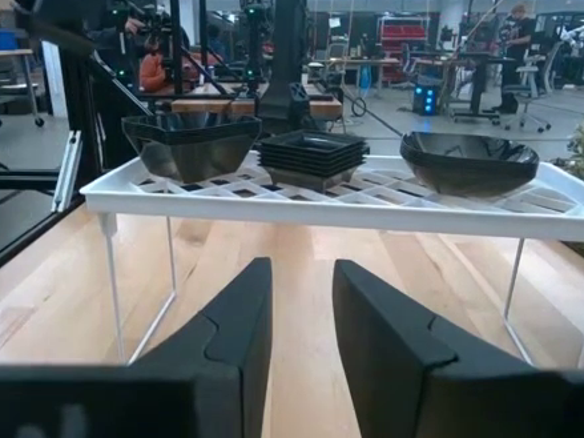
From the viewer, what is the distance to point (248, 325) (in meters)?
0.070

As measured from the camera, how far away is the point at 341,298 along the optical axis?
0.314 feet

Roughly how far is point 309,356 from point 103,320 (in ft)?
0.642

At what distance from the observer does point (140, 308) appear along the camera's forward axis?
41.8 centimetres

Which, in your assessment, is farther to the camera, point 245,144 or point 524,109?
point 524,109

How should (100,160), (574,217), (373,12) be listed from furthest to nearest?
(373,12), (100,160), (574,217)

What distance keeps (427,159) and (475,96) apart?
13.443 ft

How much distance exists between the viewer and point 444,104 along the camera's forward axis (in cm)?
397.8

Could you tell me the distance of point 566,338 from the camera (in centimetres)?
40.2

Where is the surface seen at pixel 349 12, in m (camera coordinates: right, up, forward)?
(0.488, 1.773, 3.727)

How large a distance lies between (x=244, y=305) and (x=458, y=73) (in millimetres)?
4314

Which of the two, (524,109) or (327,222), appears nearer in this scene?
(327,222)

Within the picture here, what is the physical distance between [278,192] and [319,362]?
149mm

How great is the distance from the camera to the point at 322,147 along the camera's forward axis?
33.3 cm

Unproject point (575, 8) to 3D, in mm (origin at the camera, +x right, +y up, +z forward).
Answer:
(2386, 1775, 3754)

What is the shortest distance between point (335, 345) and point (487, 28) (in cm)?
418.7

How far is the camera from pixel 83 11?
1.213ft

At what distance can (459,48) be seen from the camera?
3857 millimetres

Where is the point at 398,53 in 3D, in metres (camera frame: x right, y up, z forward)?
(0.938, 1.462, 3.873)

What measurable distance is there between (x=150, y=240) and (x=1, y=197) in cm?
31.7

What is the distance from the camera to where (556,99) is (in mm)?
3928

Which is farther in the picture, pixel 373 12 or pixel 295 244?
pixel 373 12

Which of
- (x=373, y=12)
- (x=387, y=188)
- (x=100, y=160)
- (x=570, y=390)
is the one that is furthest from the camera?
(x=373, y=12)
